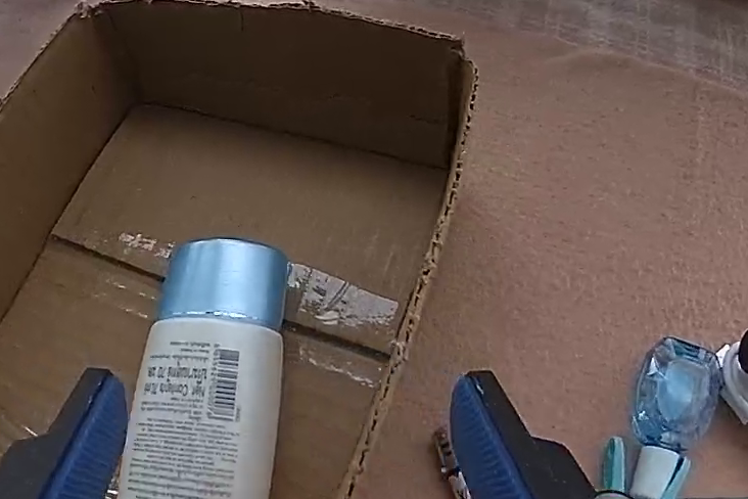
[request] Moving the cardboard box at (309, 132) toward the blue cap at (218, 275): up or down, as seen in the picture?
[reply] down
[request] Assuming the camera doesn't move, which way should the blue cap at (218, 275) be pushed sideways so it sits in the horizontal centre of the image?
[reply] right
